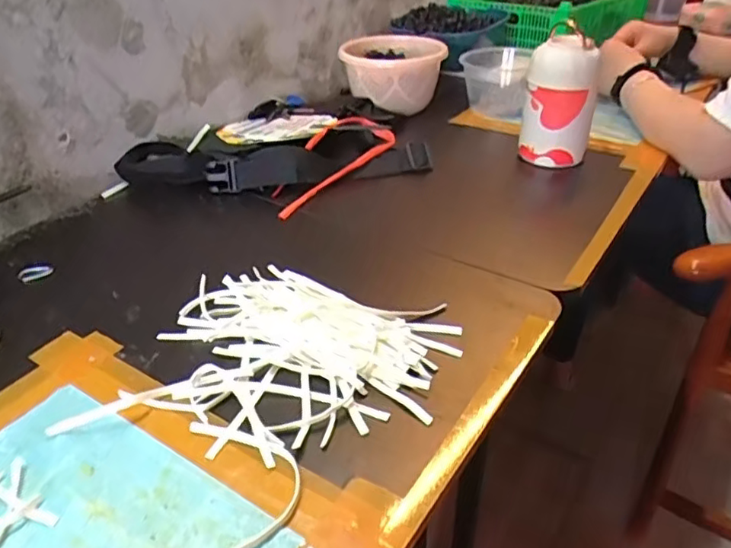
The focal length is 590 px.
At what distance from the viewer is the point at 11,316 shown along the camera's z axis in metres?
0.570

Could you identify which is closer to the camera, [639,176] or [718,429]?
[639,176]

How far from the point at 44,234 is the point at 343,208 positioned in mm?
367

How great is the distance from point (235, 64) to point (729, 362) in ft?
2.914

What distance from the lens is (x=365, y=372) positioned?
18.93 inches

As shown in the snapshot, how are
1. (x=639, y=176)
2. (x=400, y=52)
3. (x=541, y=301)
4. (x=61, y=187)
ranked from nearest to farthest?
(x=541, y=301) → (x=61, y=187) → (x=639, y=176) → (x=400, y=52)

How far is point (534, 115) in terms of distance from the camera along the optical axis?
80.2 centimetres

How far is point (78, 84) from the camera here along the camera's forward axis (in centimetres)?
72.5

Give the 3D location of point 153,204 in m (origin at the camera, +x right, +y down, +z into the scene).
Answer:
(-0.281, -0.092, 0.781)

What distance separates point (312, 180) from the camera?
2.551 ft

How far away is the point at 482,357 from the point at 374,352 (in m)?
0.096

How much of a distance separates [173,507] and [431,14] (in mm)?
1171

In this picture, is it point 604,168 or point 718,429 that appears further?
point 718,429

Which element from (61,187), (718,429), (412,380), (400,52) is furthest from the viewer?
(718,429)

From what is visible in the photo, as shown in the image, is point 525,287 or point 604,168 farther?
point 604,168

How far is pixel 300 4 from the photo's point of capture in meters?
1.001

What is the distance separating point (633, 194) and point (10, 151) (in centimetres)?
79.3

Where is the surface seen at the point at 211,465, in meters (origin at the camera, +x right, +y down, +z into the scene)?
(-0.110, 0.136, 0.419)

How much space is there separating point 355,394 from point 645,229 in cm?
67.1

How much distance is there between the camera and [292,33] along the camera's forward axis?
3.286 feet

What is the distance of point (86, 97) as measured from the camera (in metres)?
0.737

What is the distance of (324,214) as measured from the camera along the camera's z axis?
2.555 ft

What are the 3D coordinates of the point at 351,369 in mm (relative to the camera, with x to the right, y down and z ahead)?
(-11, 78, 481)
